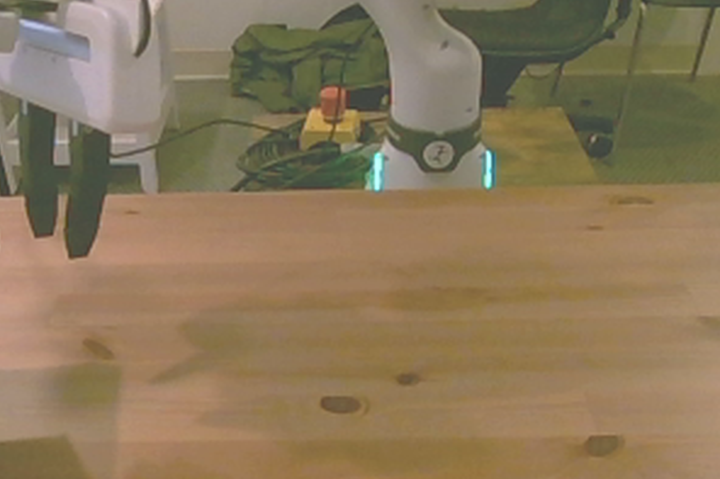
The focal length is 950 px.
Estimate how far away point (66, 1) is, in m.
0.581
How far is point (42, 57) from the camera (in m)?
0.616
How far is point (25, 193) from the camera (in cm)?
68.1
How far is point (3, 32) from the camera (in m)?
0.660
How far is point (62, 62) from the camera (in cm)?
59.6
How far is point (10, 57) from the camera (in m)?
0.654
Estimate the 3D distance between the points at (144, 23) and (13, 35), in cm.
14.5
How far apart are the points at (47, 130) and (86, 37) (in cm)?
12.1
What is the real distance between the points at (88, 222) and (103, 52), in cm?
13.0
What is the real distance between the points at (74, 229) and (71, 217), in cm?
0.9
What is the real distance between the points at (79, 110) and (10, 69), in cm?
10.2
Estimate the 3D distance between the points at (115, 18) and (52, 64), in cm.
7.8
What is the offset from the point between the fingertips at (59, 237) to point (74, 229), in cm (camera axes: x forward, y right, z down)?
-4.0, 2.0, -0.4
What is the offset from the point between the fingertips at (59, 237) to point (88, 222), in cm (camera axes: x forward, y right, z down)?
-3.6, 2.9, -0.9
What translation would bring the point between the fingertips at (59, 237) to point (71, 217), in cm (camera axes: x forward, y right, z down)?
-4.4, 1.9, -1.2
